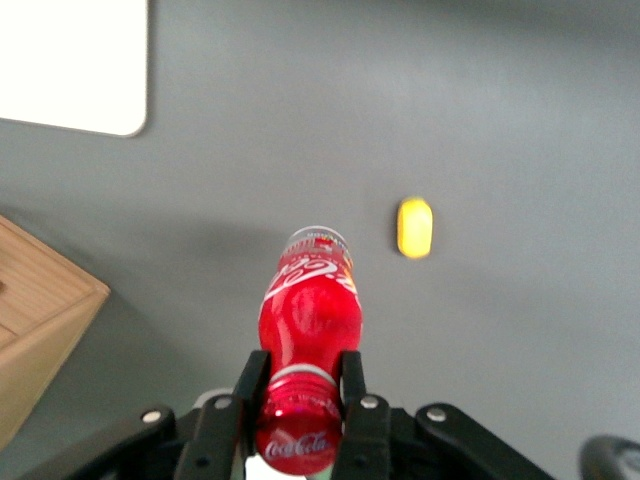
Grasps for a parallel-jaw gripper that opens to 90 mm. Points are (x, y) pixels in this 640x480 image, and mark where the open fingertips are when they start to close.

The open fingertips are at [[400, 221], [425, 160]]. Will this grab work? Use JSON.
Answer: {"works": false, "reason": "finger_hits_object"}

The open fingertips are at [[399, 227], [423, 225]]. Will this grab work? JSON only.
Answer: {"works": false, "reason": "too_narrow"}

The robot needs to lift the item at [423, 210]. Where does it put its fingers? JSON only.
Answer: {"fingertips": [[388, 227], [434, 225]]}

